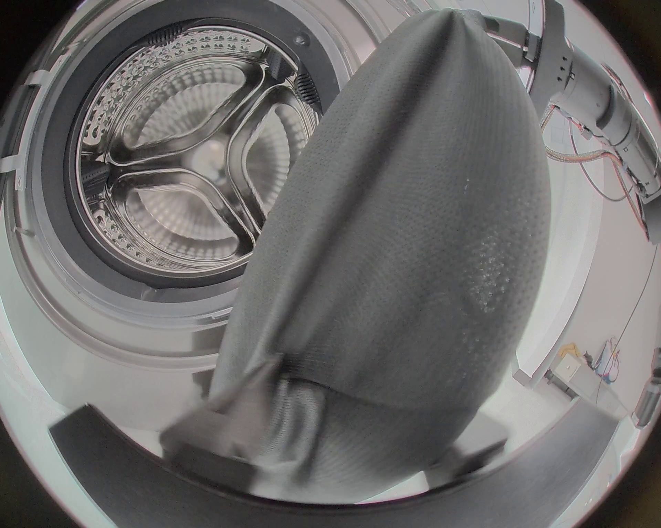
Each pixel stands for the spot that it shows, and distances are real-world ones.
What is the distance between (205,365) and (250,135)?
0.43 m

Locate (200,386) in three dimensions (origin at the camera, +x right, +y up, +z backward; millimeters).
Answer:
(-172, -164, -174)

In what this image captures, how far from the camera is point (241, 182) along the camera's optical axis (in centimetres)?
35.4

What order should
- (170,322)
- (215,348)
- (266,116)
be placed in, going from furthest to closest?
1. (266,116)
2. (215,348)
3. (170,322)

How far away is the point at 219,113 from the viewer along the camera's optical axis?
26.3 centimetres

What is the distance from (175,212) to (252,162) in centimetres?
20.6

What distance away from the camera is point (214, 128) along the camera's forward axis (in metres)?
0.27

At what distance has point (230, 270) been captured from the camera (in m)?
0.20

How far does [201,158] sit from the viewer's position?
28.5 cm

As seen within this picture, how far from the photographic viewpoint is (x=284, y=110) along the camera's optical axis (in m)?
0.34

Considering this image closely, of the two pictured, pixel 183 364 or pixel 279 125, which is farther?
pixel 279 125

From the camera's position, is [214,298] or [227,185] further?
[227,185]

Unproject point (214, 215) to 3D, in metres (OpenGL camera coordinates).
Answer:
(-0.267, 0.110, -0.361)

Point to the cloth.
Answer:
[413,241]

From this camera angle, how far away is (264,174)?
0.38 meters

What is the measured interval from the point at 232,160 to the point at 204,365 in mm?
380

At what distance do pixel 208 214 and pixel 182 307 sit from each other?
297mm

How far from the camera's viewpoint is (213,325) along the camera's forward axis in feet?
0.53
